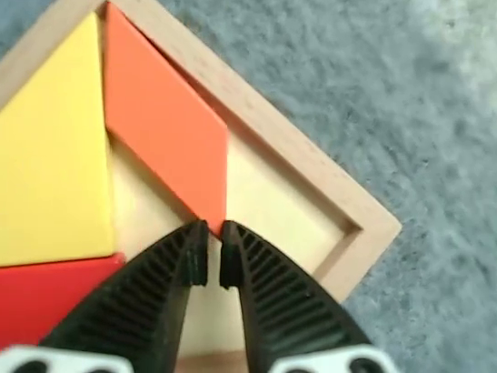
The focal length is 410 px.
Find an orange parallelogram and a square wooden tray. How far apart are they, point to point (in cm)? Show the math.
Orange parallelogram: pixel (163, 114), depth ~ 11.8 cm
Square wooden tray: pixel (287, 138), depth ~ 12.5 cm
Difference in the image plane ~ 3.7 cm
Depth difference = 12.5 - 11.8 = 0.7 cm
Straight-line distance = sqrt(difference in the image plane**2 + depth difference**2) = sqrt(3.7**2 + 0.7**2) = 3.8 cm
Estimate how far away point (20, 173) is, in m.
0.114
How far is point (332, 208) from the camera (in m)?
0.131
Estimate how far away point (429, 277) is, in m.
0.137
